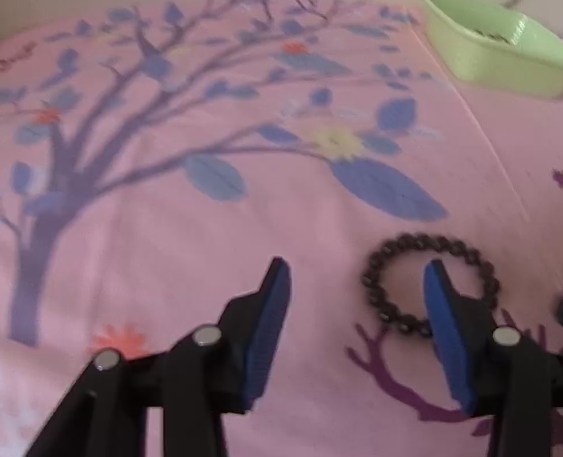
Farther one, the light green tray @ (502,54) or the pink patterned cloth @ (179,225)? light green tray
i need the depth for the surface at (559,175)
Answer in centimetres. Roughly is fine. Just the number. 20
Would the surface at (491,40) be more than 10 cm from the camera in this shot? yes
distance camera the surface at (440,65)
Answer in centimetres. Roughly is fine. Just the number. 29
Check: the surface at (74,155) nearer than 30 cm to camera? yes
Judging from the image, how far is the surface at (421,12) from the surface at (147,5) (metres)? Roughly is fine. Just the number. 0.36
